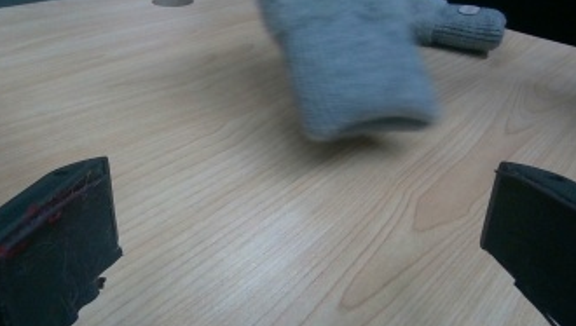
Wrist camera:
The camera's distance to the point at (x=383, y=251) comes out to 172 mm.
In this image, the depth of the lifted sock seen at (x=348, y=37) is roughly 208 mm.
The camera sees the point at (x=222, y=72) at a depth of 306 mm.
